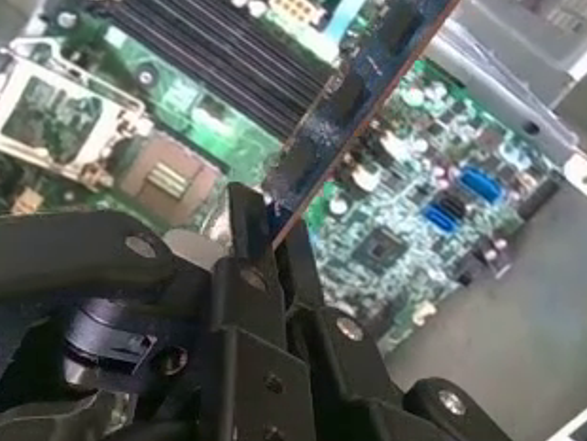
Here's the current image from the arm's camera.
Operator: Can you tell how far the point at (114, 203) is from the camera, in centimeters?
Robot: 37.8 cm
Operator: What's the distance from my viewpoint to the point at (476, 265), in centimeters?
Robot: 39.1 cm
Operator: Which is the more distant of the point at (483, 67) and the point at (343, 317)?
Robot: the point at (483, 67)
Operator: Give me the range from the camera to the point at (358, 163). Give it in centimeters.
Robot: 35.9 cm
Operator: Range to the point at (569, 334), in centimeters?
Robot: 31.8 cm
Operator: What's the camera depth reading for the point at (237, 307), in centimeters?
Robot: 11.3 cm
Operator: I need the actual distance from the point at (358, 163) to the point at (483, 67), not the on-screen one. Give it in centimeters.
Robot: 7.4 cm
